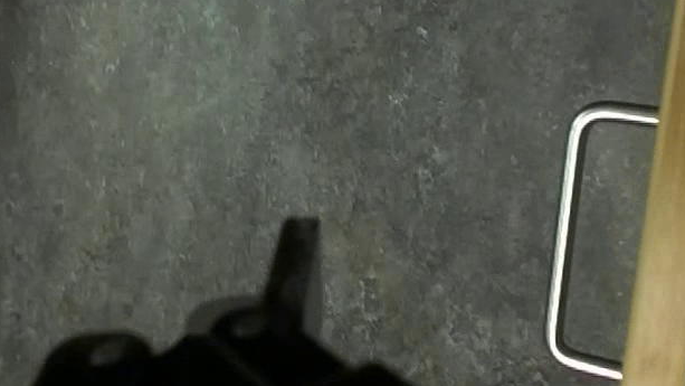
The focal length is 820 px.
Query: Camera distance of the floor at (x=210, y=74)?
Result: Approx. 1.27 m
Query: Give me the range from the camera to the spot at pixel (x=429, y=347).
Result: Approx. 1.26 m
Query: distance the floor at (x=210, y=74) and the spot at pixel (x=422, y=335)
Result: Approx. 0.52 m
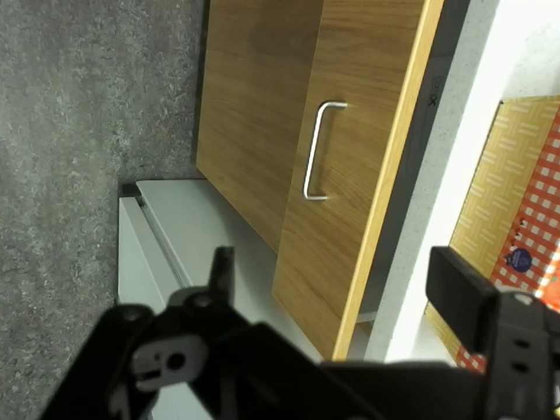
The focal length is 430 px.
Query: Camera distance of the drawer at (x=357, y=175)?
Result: Approx. 0.44 m
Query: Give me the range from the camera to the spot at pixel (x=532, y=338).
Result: Approx. 0.10 m
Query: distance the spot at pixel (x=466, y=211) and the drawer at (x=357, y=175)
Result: Approx. 0.10 m
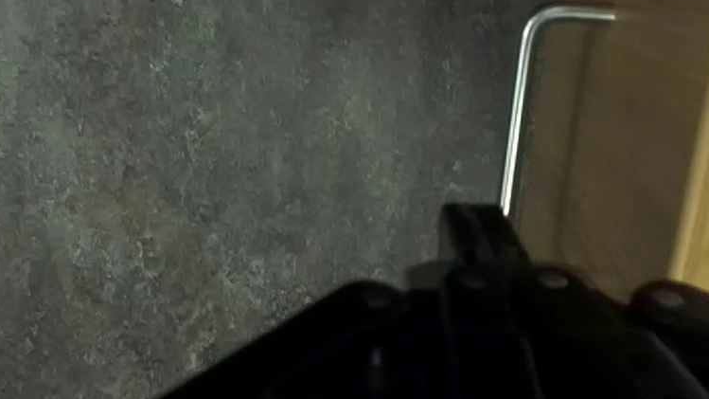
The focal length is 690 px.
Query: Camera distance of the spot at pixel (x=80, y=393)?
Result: Approx. 1.23 m
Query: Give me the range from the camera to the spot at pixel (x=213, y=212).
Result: Approx. 1.11 m
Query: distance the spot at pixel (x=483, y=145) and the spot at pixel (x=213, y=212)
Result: Approx. 0.44 m
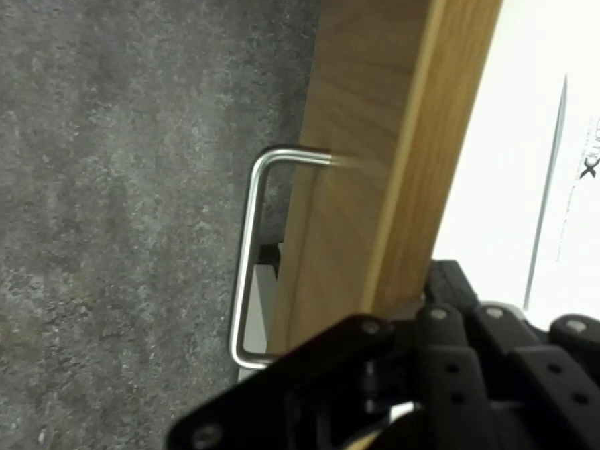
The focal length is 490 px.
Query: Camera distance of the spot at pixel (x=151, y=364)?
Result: Approx. 1.13 m
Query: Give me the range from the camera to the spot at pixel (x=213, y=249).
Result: Approx. 1.06 m
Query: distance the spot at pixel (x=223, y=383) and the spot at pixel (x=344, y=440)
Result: Approx. 1.13 m
